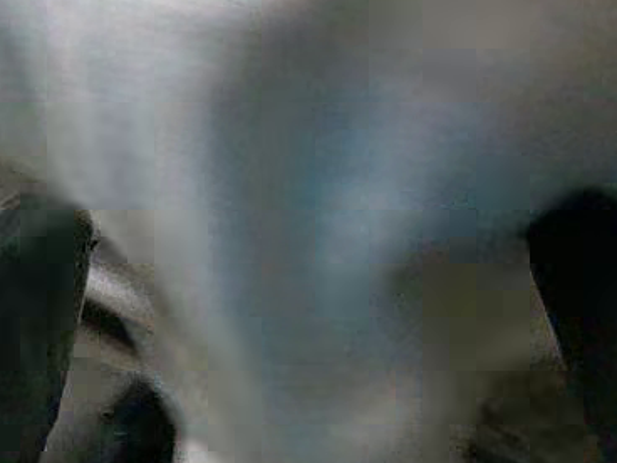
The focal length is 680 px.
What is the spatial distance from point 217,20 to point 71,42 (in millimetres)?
21

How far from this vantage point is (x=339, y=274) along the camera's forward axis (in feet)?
0.264

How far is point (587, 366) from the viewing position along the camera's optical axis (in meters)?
0.086

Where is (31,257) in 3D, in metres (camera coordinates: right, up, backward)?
(-0.032, -0.003, -0.076)

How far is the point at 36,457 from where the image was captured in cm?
8.5

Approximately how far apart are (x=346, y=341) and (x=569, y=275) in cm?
2.8

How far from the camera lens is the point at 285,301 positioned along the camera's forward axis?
0.083m

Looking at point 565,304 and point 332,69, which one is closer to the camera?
point 332,69

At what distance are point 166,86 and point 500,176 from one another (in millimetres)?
39

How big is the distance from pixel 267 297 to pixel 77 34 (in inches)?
1.47

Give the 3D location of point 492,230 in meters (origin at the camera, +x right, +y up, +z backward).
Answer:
(0.023, 0.000, -0.086)

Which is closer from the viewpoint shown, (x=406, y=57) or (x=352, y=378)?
(x=406, y=57)

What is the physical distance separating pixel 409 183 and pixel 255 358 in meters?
0.031

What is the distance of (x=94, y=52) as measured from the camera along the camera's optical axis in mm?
72

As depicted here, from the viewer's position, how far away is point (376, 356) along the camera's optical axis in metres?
0.091

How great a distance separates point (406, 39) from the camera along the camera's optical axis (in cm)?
6.7

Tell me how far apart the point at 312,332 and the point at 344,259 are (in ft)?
0.040

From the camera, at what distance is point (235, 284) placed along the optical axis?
82 millimetres

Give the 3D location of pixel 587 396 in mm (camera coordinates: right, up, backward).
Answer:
(34, -20, -87)

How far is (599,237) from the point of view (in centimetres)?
8.2
